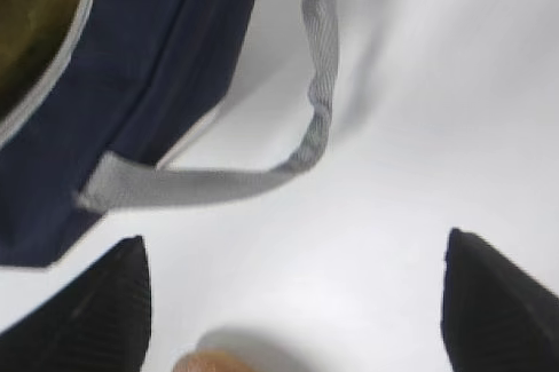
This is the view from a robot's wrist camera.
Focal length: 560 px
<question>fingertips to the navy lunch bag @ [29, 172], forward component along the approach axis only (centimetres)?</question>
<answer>6.7 cm.</answer>
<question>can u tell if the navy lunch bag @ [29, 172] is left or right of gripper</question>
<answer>Left.</answer>
